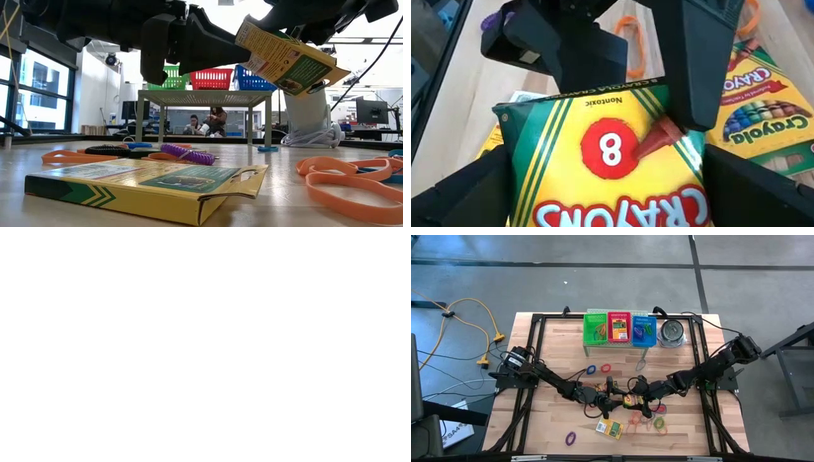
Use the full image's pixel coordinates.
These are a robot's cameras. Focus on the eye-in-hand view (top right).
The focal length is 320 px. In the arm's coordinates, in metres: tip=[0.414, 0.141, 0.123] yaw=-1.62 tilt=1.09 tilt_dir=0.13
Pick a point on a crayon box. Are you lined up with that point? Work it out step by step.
Crayon box: pixel (610, 176)
Where the gripper would land, going straight down: (612, 154)
Offset right in the picture ≈ 0.001 m
Offset up in the picture ≈ -0.014 m
Picture right, in the arm's axes = (cos(yaw), sin(yaw)) = (cos(-1.62), sin(-1.62)) = (-0.049, -0.999)
Picture up, in the arm's axes = (-sin(yaw), cos(yaw)) = (0.999, -0.049)
Move = offset right × picture right + offset up × picture up = 0.001 × (-0.049, -0.999) + (-0.014) × (0.999, -0.049) = (-0.014, 0.000) m
Goal = tip + move = (0.414, 0.141) + (-0.014, 0.000) = (0.400, 0.141) m
Length of the move = √((-0.014)² + 0.000²) = 0.014 m
Lined up (within 0.02 m)? 0.014 < 0.02, so yes
